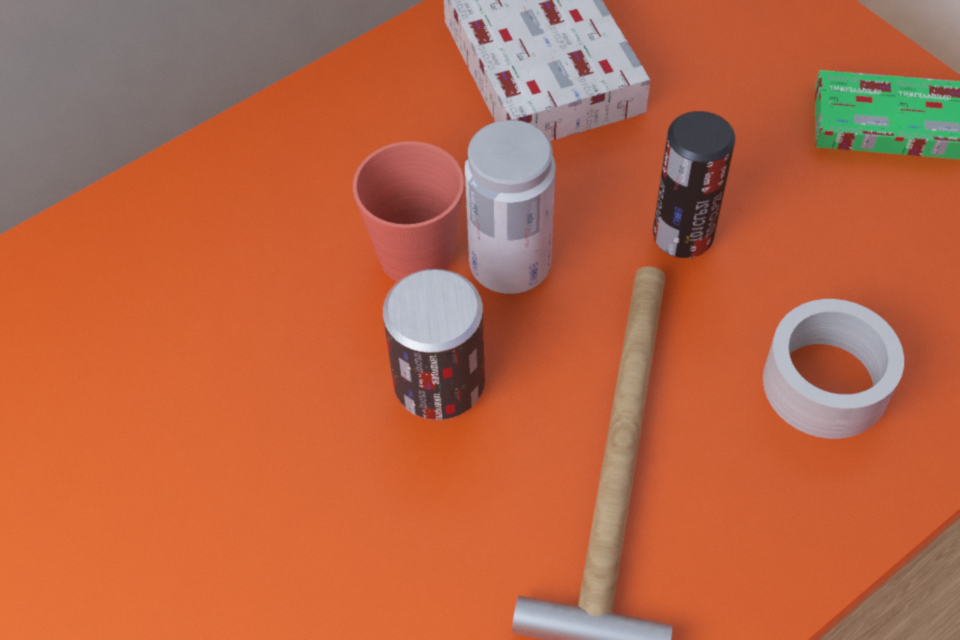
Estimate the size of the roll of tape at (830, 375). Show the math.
Real size ≈ 11.0 cm
Opposite edges: (811, 434), (855, 303)
Size in pixels = √((855 − 811)² + (434 − 303)²) = 138 px
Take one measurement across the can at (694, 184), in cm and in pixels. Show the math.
Real size ≈ 5.1 cm
Opposite edges: (661, 178), (724, 190)
Size in pixels = √((724 − 661)² + (190 − 178)²) = 64 px
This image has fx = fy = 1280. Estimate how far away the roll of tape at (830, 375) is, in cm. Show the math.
Distance from the camera = focal length × real size ÷ size in pixels = 1280 × 11.0 ÷ 138 = 102.0 cm
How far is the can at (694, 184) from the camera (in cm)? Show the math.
Distance from the camera = focal length × real size ÷ size in pixels = 1280 × 5.1 ÷ 64 = 102.0 cm
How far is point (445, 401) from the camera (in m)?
0.987
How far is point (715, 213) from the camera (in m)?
1.054
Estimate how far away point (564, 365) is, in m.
1.040
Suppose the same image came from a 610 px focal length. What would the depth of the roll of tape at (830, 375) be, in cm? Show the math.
Distance from the camera = focal length × real size ÷ size in pixels = 610 × 11.0 ÷ 138 = 48.6 cm
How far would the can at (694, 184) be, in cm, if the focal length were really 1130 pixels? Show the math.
Distance from the camera = focal length × real size ÷ size in pixels = 1130 × 5.1 ÷ 64 = 90.0 cm
